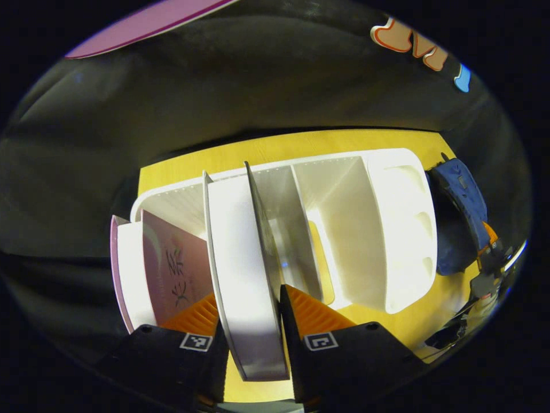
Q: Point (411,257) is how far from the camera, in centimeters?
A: Looks like 18.5 centimeters.
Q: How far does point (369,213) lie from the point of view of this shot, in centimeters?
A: Approximately 20.4 centimeters.
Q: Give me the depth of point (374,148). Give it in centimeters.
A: Roughly 44.8 centimeters.
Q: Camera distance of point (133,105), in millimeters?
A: 156 millimeters, roughly.
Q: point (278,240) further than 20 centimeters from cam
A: Yes
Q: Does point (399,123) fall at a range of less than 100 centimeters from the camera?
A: Yes
